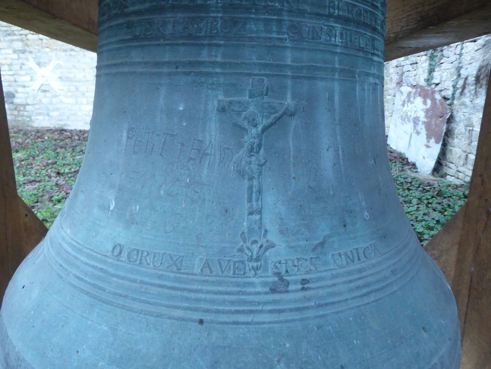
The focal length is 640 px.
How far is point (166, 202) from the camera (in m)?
1.313
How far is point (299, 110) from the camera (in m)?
1.315
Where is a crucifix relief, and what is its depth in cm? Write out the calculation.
Location: (254, 159)
Opposite edges: (254, 273), (256, 77)
Apparent span = sqrt((256 - 254)^2 + (273 - 77)^2) = 196 px
True span: about 39.1 cm
Distance from the camera = focal length * true span / apparent span = 640 * 39.1 / 196 = 127.7 cm
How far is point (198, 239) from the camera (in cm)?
128.2
